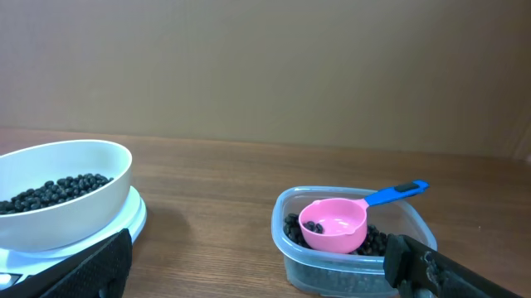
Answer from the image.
Query: To line the hand up with the scale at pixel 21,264, how far left or right, and how far up or down, in centimetres? Round it.
Result: left: 25cm, then down: 15cm
Query: Which way is the scoop, left or right of the gripper jaws?
Result: right
Query: Say how far the tool tip is from the bowl at pixel 39,230. I need it in centimetres. Round it.
Result: 26cm
Query: How far past the fingertips, in the pointing direction, is the scale, in centimetres? Round it.
Result: 13cm
Query: How far ahead of your fingertips is the scoop, counting only the way the gripper faces, in centimetres? Round it.
Result: 19cm
